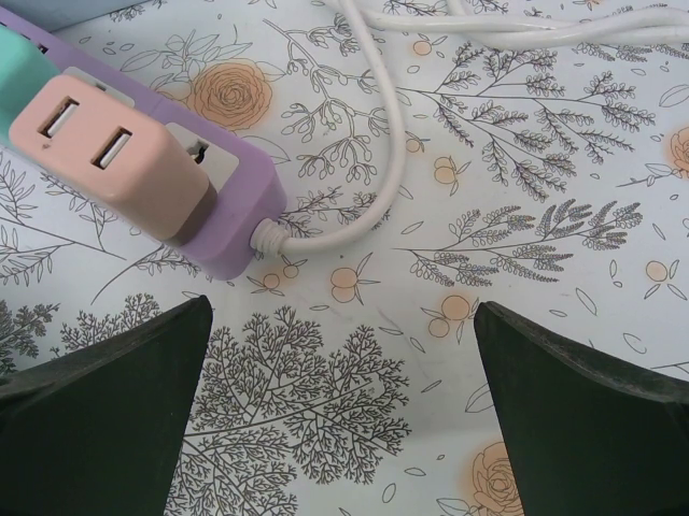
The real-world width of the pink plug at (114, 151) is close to 2.5 centimetres.
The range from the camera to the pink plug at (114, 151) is 10.9 centimetres.
